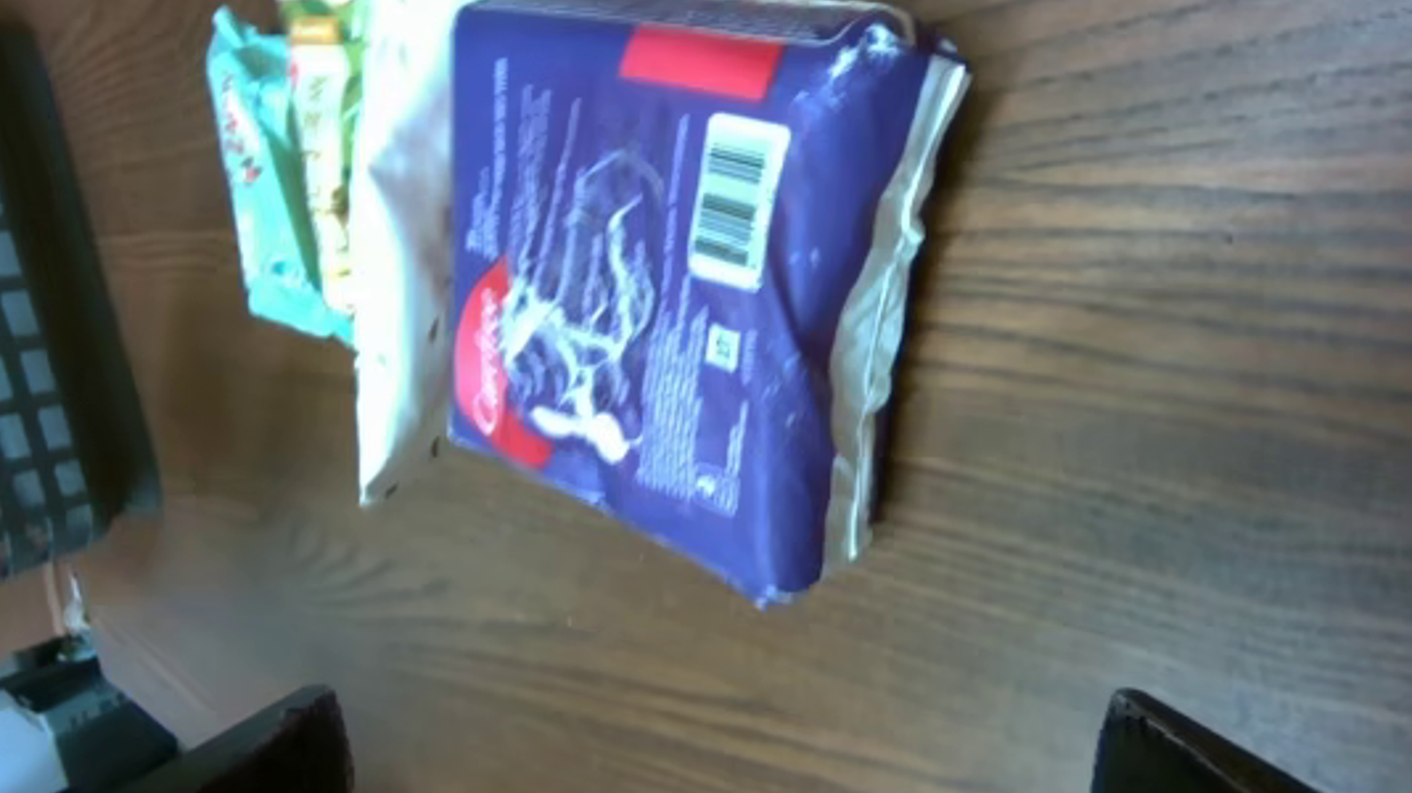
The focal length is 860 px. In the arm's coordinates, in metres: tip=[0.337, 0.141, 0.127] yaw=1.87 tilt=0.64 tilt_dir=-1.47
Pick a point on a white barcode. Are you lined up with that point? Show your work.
White barcode: at (744, 149)
Spot straight below the gripper: (1069, 428)
Error right in the picture ≈ -0.055 m
Error up in the picture ≈ 0.062 m
Picture right, in the arm's axes = (cos(yaw), sin(yaw)) = (cos(1.87), sin(1.87)) = (-0.295, 0.956)
Picture up, in the arm's axes = (-sin(yaw), cos(yaw)) = (-0.956, -0.295)
Move = error right × picture right + error up × picture up = -0.055 × (-0.295, 0.956) + 0.062 × (-0.956, -0.295) = (-0.043, -0.071) m
Target = tip + move = (0.337, 0.141) + (-0.043, -0.071) = (0.294, 0.070) m
Length of the move = √((-0.043)² + (-0.071)²) = 0.083 m
Lined up (within 0.02 m)? 0.083 ≥ 0.02, so no
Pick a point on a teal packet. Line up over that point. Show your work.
Teal packet: at (244, 54)
Spot straight below the gripper: (1069, 428)
Error right in the picture ≈ -0.320 m
Error up in the picture ≈ 0.097 m
Picture right, in the arm's axes = (cos(yaw), sin(yaw)) = (cos(1.87), sin(1.87)) = (-0.295, 0.956)
Picture up, in the arm's axes = (-sin(yaw), cos(yaw)) = (-0.956, -0.295)
Move = error right × picture right + error up × picture up = -0.320 × (-0.295, 0.956) + 0.097 × (-0.956, -0.295) = (0.002, -0.335) m
Target = tip + move = (0.337, 0.141) + (0.002, -0.335) = (0.339, -0.194) m
Length of the move = √(0.002² + (-0.335)²) = 0.335 m
Lined up before moving (within 0.02 m)? 0.335 ≥ 0.02, so no
